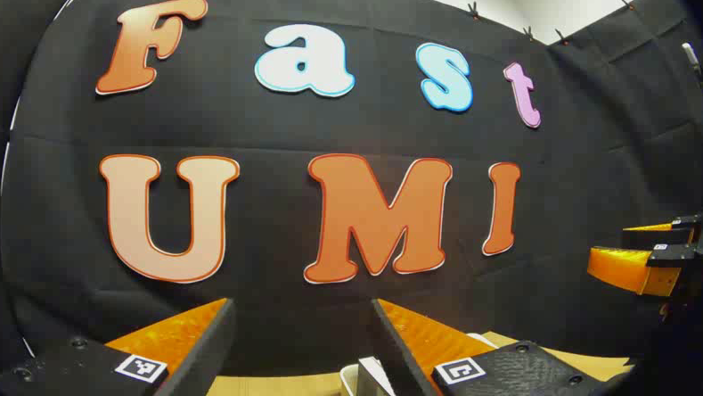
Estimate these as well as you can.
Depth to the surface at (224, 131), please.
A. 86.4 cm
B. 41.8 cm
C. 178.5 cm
B. 41.8 cm
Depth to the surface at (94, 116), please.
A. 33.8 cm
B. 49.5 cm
A. 33.8 cm
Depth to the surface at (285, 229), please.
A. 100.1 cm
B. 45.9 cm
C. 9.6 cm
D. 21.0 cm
B. 45.9 cm
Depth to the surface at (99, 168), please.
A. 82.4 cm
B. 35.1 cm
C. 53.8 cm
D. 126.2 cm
B. 35.1 cm
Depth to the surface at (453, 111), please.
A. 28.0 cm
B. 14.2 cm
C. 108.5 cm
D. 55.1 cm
D. 55.1 cm
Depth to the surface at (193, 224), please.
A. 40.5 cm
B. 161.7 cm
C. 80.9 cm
A. 40.5 cm
